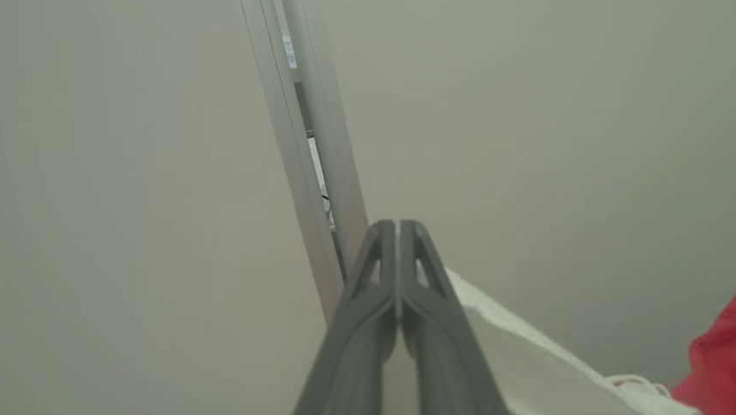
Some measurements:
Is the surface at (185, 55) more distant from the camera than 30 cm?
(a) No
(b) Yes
(b) Yes
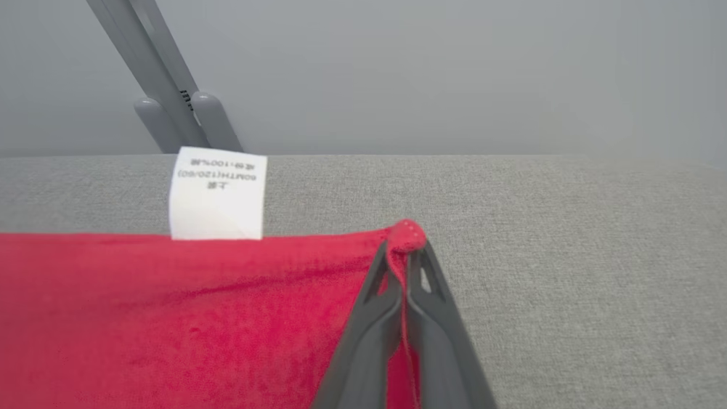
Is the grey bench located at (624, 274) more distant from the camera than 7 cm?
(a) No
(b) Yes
(b) Yes
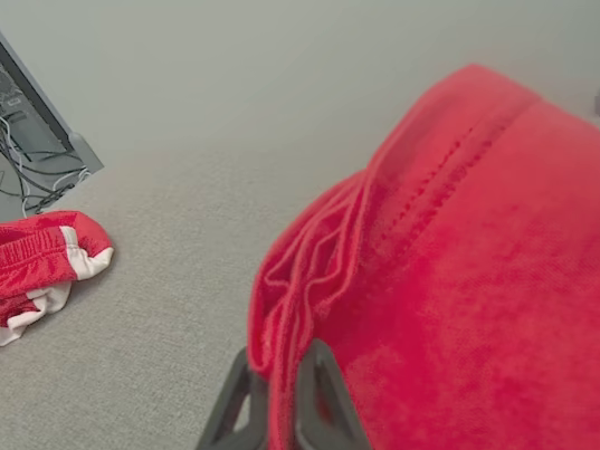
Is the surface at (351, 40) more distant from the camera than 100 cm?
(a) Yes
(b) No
(b) No
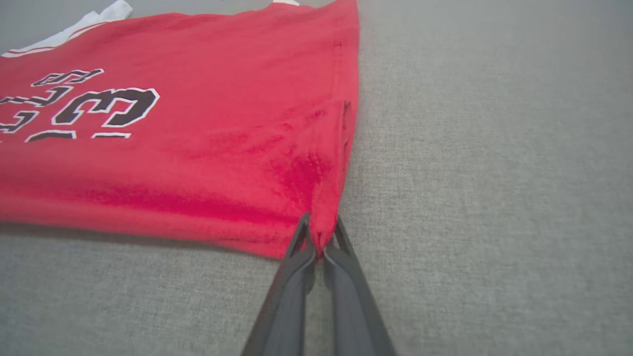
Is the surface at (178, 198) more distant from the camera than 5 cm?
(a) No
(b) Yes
(b) Yes
